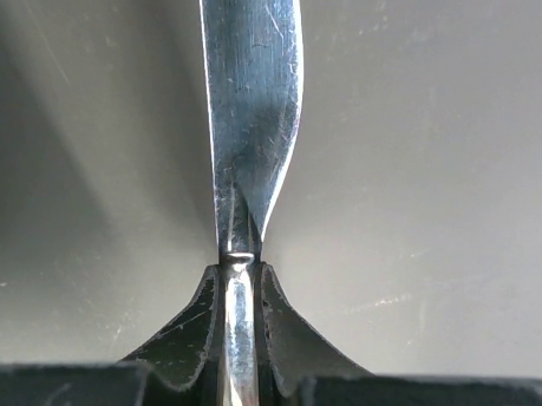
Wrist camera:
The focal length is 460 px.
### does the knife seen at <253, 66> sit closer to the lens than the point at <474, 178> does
yes

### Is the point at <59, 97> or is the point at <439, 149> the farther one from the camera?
the point at <439, 149>

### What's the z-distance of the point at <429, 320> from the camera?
19.9 cm

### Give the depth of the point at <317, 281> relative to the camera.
17.8 cm

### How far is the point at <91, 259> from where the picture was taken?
15.9 cm

